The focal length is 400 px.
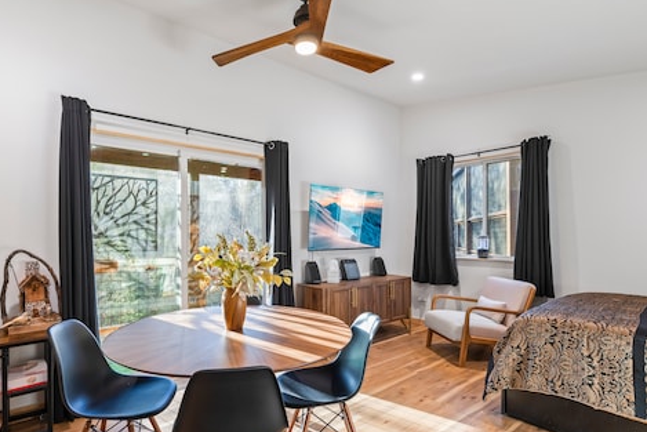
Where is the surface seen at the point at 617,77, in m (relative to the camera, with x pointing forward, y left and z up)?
(4.48, -3.08, 1.44)

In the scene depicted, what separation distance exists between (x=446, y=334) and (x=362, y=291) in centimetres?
97

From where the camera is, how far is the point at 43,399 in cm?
250

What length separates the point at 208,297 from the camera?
11.9ft

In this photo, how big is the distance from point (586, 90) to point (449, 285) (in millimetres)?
2677

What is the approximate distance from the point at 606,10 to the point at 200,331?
3.73 metres

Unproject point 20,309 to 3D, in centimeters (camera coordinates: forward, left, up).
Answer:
(245, 201, -62)

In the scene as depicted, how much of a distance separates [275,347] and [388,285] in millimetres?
3126

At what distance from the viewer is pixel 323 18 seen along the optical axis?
2.42m

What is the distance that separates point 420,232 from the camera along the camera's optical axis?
5.48 meters

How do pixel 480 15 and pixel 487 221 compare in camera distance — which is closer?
pixel 480 15

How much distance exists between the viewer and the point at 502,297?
4.31 meters

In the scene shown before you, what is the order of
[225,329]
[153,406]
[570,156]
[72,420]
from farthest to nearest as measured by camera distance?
[570,156]
[72,420]
[225,329]
[153,406]

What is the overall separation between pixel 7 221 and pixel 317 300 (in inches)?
108

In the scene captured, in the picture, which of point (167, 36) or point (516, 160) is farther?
point (516, 160)

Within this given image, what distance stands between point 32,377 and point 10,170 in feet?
4.37

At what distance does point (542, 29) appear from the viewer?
3536 millimetres

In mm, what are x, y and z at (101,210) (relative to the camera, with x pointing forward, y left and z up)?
(2992, 1744, 40)

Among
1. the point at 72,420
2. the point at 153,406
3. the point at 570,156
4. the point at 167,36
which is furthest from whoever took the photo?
the point at 570,156

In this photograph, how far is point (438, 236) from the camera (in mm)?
5287

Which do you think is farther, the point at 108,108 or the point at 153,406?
the point at 108,108

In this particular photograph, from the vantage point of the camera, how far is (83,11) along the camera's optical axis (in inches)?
112

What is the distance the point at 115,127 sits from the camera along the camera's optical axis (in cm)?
298
